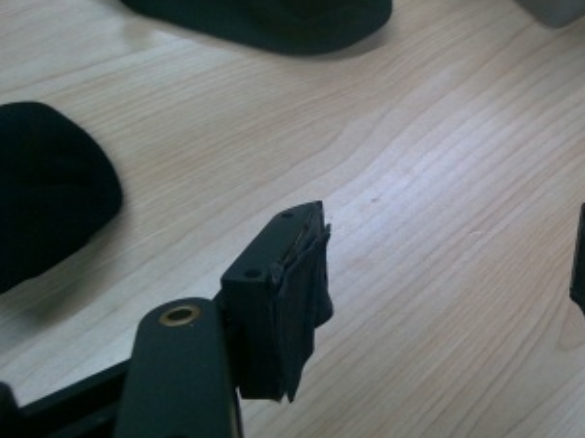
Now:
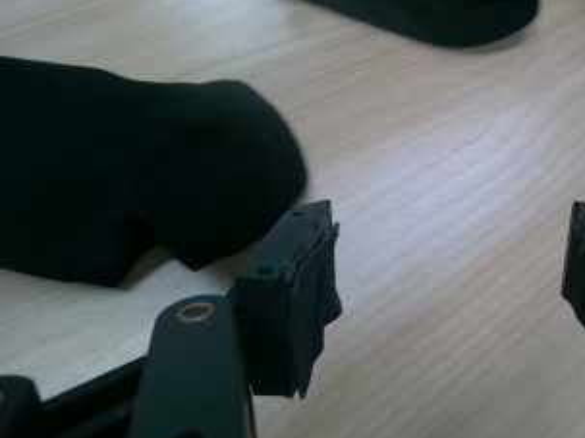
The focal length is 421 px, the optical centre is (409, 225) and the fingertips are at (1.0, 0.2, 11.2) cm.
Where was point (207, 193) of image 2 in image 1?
out of view
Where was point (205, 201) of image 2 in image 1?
out of view
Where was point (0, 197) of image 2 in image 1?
out of view
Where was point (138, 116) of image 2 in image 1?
out of view
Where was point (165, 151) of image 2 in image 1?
out of view
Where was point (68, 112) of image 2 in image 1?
out of view
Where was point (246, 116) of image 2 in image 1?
[39, 142]
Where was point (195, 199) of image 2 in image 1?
out of view
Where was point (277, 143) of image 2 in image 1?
[81, 169]
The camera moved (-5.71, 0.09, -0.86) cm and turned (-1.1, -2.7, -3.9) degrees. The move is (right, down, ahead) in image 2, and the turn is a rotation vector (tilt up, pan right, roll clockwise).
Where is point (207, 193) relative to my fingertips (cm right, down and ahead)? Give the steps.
Match in image 1: out of view, so can't triangulate
Depth by eye ≈ 15.0 cm
Right of the camera = (x − centre x) × depth ÷ focal length = (207 − 409) × 15.0 ÷ 421 = -7.2 cm
Down from the camera = (y − centre y) × depth ÷ focal length = (193 − 225) × 15.0 ÷ 421 = -1.1 cm
Offset = (right, down, depth) − fingertips = (-7.2, -1.1, 15.0) − (1.0, 0.2, 11.2) = (-8.2, -1.3, 3.8) cm
Between the fingers? no
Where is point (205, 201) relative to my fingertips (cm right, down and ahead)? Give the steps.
Match in image 1: out of view, so can't triangulate
Depth by eye ≈ 15.0 cm
Right of the camera = (x − centre x) × depth ÷ focal length = (205 − 409) × 15.0 ÷ 421 = -7.3 cm
Down from the camera = (y − centre y) × depth ÷ focal length = (201 − 225) × 15.0 ÷ 421 = -0.9 cm
Offset = (right, down, depth) − fingertips = (-7.3, -0.9, 15.0) − (1.0, 0.2, 11.2) = (-8.3, -1.1, 3.8) cm
Between the fingers? no
